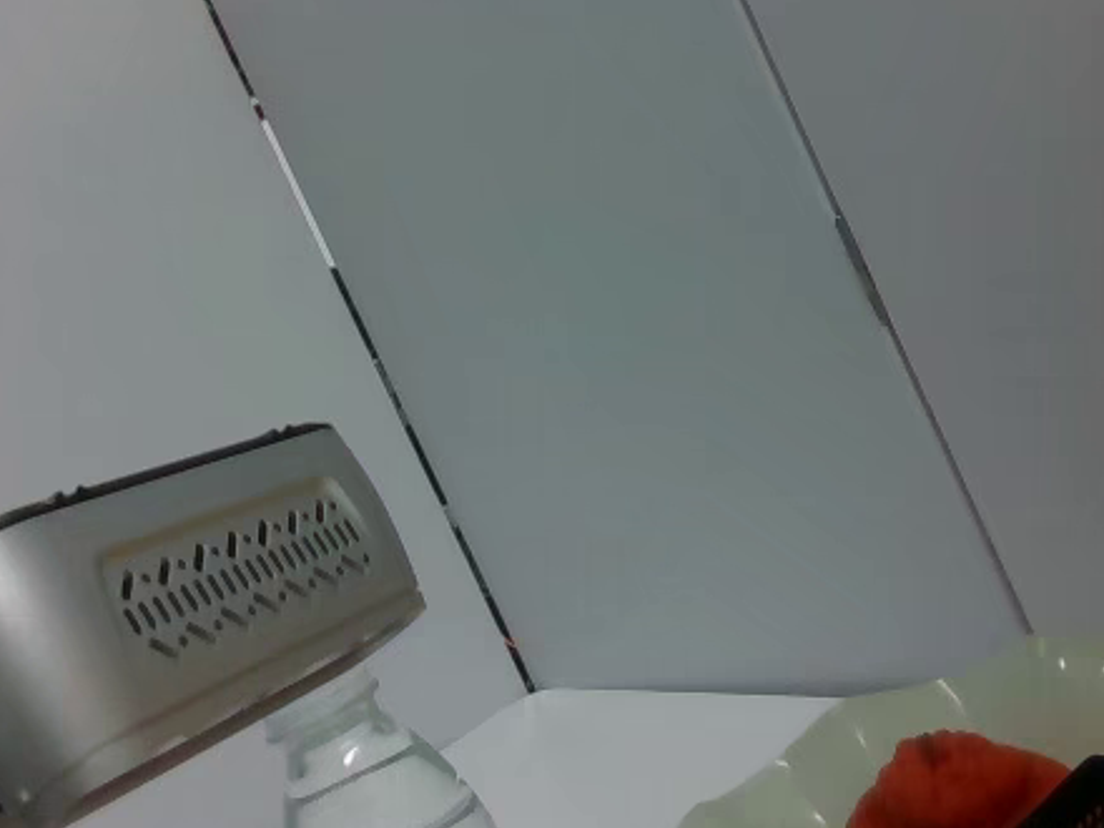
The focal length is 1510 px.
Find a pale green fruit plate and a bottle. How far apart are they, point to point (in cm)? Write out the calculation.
Pale green fruit plate: pixel (1047, 686), depth ≈ 51.4 cm
Bottle: pixel (382, 809), depth ≈ 41.4 cm
Difference across the image ≈ 21.2 cm
Depth difference = 51.4 - 41.4 = 10.0 cm
Distance = √(difference across the image² + depth difference²) = √(21.2² + 10.0²) = 23.4 cm
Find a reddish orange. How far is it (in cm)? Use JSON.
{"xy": [947, 809], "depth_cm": 43.6}
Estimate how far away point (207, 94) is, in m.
0.919
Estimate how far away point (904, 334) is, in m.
0.608
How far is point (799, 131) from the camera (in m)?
0.608
